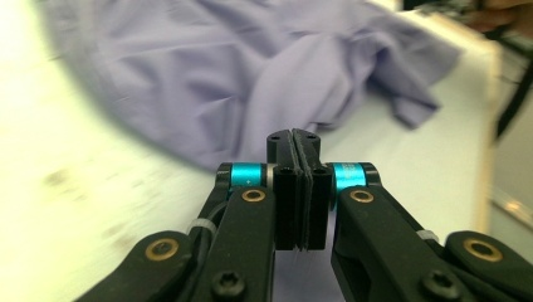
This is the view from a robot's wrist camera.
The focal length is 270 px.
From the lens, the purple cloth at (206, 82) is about 19.6 cm away.
